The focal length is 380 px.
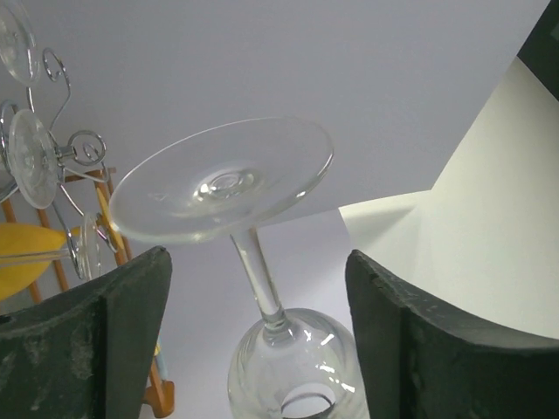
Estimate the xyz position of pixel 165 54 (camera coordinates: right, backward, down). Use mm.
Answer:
(-192, -631, -262)

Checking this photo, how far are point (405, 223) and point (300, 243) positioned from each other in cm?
36.9

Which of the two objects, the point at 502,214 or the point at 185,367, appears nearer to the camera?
the point at 185,367

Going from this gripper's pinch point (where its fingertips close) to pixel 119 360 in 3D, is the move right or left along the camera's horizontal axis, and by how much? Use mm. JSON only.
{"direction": "left", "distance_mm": 34}

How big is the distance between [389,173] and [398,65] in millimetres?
382

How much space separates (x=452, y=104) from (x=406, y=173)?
251 millimetres

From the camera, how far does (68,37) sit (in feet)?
1.83

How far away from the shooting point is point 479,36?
819mm

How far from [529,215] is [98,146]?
138.7 cm

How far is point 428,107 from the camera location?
3.117 ft

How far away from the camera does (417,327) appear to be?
79 millimetres

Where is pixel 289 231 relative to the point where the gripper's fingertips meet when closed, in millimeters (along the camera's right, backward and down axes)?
(38, -968, 47)

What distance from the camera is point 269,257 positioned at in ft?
3.49

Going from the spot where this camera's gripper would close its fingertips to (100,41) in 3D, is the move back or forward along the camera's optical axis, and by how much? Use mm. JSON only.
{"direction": "forward", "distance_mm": 431}

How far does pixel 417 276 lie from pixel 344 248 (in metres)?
0.24

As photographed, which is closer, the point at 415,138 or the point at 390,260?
the point at 415,138

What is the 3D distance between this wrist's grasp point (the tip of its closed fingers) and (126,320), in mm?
58

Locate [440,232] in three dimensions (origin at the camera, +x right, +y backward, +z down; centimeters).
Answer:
(51.7, -121.5, 7.4)

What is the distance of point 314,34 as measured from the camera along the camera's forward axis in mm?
692

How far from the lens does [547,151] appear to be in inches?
57.96

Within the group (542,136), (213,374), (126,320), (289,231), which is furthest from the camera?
(542,136)

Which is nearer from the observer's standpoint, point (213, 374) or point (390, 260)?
point (213, 374)

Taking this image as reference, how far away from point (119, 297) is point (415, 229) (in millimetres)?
1212

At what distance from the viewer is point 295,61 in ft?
2.38

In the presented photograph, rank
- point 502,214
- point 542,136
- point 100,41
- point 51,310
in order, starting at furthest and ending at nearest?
1. point 542,136
2. point 502,214
3. point 100,41
4. point 51,310

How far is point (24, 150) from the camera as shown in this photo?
25.4 centimetres

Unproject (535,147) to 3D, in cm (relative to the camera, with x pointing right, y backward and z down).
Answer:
(100.2, -147.8, -24.0)
